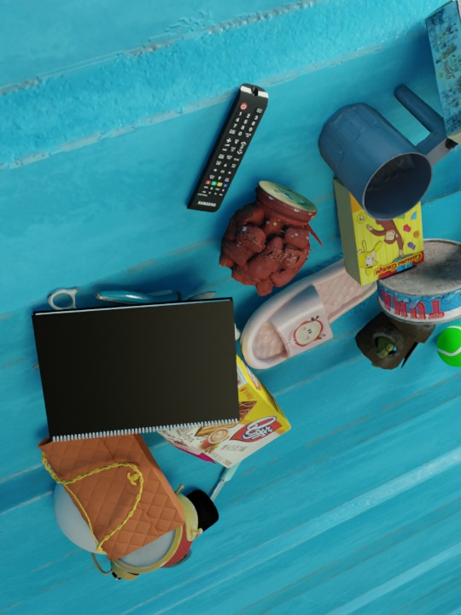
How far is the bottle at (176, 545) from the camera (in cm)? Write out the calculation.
Endpoints: (204, 492), (120, 579)
Physical size ≈ 18.5 cm
Size in pixels = sqrt((204 - 120)^2 + (579 - 492)^2) = 121 px
Focal length ≈ 780 px
Depth = focal length * physical size / size in pixels = 780 * 18.5 / 121 = 119.3 cm
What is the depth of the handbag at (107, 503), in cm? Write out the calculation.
Endpoints: (46, 438), (119, 559)
Physical size ≈ 17.3 cm
Size in pixels = sqrt((119 - 46)^2 + (559 - 438)^2) = 141 px
Depth = focal length * physical size / size in pixels = 780 * 17.3 / 141 = 95.7 cm
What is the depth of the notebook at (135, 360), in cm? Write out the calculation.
Endpoints: (39, 376), (235, 363)
Physical size ≈ 21.3 cm
Size in pixels = sqrt((235 - 39)^2 + (376 - 363)^2) = 196 px
Depth = focal length * physical size / size in pixels = 780 * 21.3 / 196 = 84.8 cm
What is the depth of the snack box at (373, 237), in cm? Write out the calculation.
Endpoints: (333, 180), (422, 259)
Physical size ≈ 14.0 cm
Size in pixels = sqrt((422 - 333)^2 + (259 - 180)^2) = 119 px
Depth = focal length * physical size / size in pixels = 780 * 14.0 / 119 = 91.8 cm
